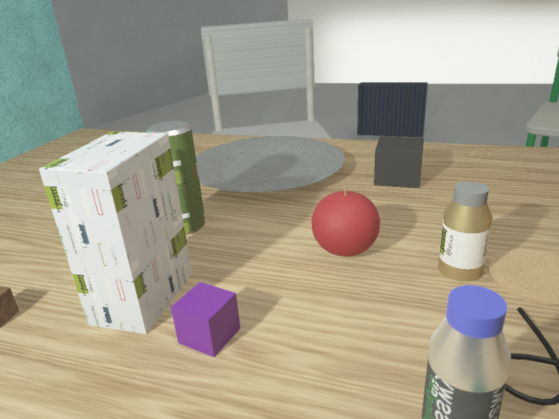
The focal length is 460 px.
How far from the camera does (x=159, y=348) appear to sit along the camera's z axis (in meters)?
0.393

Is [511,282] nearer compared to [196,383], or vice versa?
[196,383]

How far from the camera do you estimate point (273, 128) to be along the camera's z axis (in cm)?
181.6

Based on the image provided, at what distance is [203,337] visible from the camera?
376mm

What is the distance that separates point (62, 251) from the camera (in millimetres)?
553

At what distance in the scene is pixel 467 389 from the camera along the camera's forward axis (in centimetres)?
25.3

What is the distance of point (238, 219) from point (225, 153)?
0.774ft

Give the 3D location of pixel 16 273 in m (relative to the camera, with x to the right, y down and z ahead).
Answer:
(-0.298, 0.073, 0.515)

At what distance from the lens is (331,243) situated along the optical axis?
477 millimetres

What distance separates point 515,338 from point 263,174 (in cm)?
44.5

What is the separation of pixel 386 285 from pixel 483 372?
0.207 m

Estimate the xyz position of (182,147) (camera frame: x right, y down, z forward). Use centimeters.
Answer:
(-11.2, -7.1, 52.3)

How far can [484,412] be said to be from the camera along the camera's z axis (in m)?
0.259

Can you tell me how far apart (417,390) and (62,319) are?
0.327m

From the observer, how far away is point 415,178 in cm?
64.9

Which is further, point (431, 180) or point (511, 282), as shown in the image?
point (431, 180)

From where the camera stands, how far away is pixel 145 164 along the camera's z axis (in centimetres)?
39.0

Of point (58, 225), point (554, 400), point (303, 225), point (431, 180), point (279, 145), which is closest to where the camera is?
point (554, 400)

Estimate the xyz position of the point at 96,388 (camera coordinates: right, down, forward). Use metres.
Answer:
(-0.143, 0.141, 0.357)

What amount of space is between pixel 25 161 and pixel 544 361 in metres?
0.885

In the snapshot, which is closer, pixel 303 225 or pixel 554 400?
pixel 554 400

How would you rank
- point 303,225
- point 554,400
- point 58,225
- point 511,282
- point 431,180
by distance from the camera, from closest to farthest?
1. point 554,400
2. point 58,225
3. point 511,282
4. point 303,225
5. point 431,180

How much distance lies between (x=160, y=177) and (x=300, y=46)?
147.2 centimetres
